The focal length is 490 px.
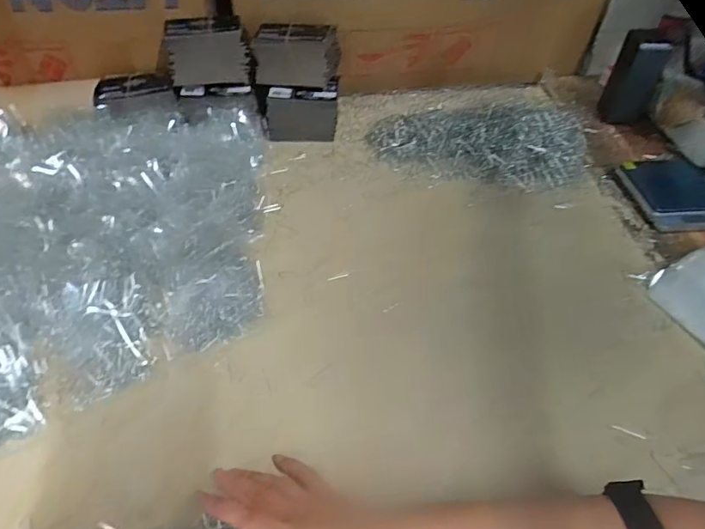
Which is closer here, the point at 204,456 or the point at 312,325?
the point at 204,456

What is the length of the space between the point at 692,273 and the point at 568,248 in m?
0.122

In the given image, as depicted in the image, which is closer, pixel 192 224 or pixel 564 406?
pixel 564 406

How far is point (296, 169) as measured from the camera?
0.671 metres

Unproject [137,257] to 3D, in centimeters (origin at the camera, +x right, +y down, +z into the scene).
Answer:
(-22.3, -0.8, 50.8)

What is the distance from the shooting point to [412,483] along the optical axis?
401mm

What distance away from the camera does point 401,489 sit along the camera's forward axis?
15.73 inches

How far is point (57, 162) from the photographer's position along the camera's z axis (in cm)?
58.8

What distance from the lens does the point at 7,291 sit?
47.0 cm

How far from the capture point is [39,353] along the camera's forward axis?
1.496ft

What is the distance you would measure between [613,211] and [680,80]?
23.3 cm

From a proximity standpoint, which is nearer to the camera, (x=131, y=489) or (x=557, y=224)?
(x=131, y=489)

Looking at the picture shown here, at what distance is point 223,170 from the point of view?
0.591 metres

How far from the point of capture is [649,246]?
0.572m

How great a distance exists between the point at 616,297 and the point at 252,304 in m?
0.390

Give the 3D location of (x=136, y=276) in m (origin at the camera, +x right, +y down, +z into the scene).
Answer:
(-0.220, 0.012, 0.498)

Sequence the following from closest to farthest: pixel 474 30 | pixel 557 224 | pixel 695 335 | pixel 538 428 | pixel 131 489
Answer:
1. pixel 131 489
2. pixel 538 428
3. pixel 695 335
4. pixel 557 224
5. pixel 474 30

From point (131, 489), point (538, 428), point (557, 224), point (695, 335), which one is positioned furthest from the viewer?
point (557, 224)

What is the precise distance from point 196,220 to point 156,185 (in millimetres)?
79

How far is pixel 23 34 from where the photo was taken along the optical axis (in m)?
0.664

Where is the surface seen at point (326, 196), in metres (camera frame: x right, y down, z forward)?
(-0.035, -0.092, 0.655)

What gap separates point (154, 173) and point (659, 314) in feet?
1.915

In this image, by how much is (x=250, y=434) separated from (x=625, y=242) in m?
0.461
